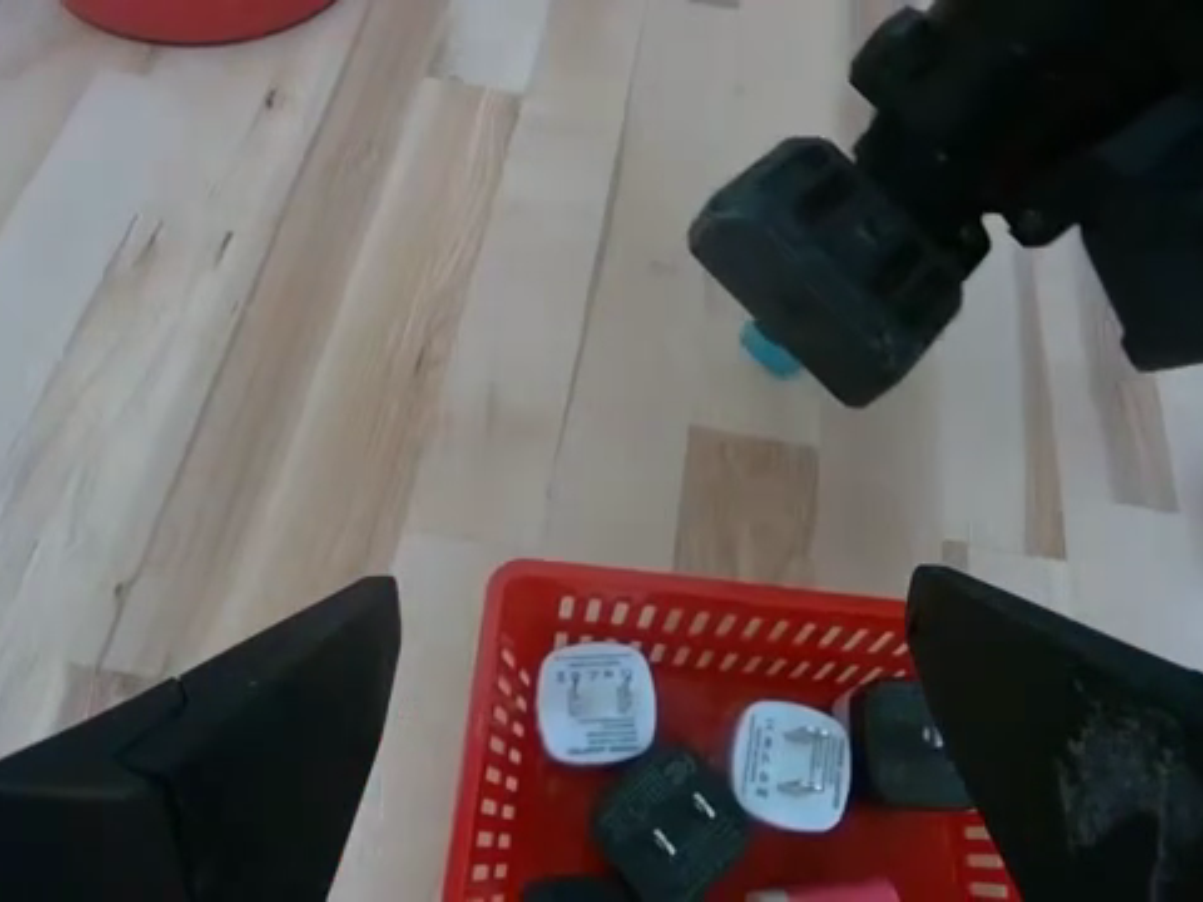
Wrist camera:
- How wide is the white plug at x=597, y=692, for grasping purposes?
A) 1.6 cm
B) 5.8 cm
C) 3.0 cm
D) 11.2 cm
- C) 3.0 cm
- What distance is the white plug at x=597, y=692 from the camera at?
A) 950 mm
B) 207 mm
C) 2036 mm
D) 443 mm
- B) 207 mm
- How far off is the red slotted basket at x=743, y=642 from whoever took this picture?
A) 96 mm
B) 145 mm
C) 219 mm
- C) 219 mm
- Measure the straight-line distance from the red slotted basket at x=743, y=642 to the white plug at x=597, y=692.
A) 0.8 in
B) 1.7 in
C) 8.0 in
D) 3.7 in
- B) 1.7 in
